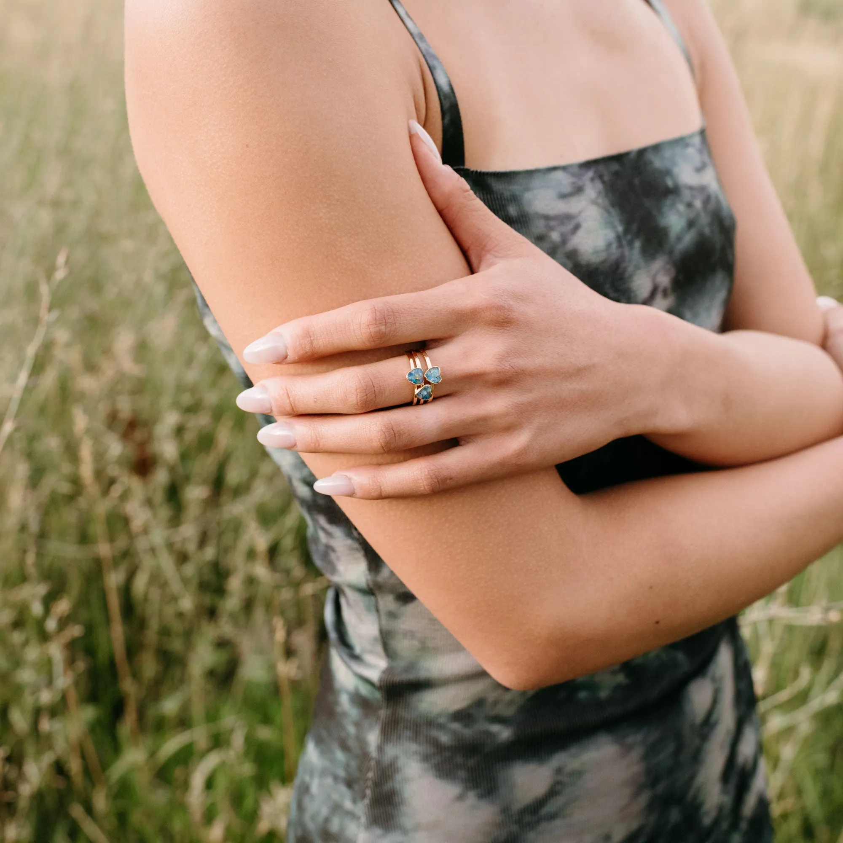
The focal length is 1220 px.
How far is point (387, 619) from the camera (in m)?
0.62
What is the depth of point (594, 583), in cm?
56.7
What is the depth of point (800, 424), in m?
0.68
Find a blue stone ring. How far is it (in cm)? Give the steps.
Position in the image: (422, 377)
Endpoints: (419, 351), (425, 403)
Apparent span = √((425 - 419)² + (403 - 351)²) = 52 px
Actual span ≈ 2.2 cm
Depth = focal length · actual span / apparent span = 1220 · 2.2 / 52 = 51.6 cm
